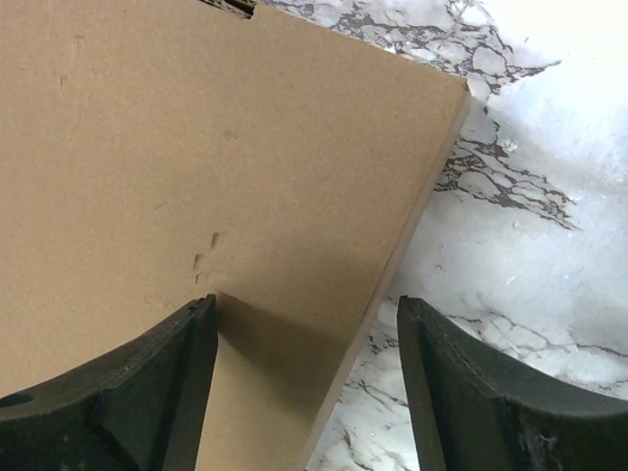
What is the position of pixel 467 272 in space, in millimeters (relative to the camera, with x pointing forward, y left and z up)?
(184, -61, -15)

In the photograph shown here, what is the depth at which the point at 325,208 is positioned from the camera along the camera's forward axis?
133 millimetres

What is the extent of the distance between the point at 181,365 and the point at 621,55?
0.168 metres

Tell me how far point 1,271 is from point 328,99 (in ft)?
0.459

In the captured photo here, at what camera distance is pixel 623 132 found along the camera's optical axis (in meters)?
0.157

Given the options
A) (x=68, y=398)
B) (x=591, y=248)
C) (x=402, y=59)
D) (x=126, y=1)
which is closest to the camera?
(x=68, y=398)

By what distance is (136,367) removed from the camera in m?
0.089

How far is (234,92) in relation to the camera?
0.443 ft

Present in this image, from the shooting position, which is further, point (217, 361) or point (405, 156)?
point (217, 361)

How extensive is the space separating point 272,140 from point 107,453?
89mm

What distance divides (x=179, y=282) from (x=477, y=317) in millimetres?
116

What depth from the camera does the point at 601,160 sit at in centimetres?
16.1

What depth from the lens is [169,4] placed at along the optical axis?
0.449 ft

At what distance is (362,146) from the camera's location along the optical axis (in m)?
0.126

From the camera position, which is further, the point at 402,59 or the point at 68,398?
the point at 402,59

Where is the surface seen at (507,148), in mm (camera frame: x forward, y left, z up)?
(170, -71, 32)

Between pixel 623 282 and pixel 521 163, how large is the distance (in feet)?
0.188

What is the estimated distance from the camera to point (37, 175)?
0.163 meters

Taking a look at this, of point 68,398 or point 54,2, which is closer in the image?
point 68,398

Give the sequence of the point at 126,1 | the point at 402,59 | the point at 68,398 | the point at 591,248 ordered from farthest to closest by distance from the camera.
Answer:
1. the point at 591,248
2. the point at 126,1
3. the point at 402,59
4. the point at 68,398

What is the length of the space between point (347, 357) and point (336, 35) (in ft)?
0.308

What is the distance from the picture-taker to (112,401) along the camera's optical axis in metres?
0.076

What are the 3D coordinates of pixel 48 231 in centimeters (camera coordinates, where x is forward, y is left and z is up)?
(16.6, 9.3, 0.1)
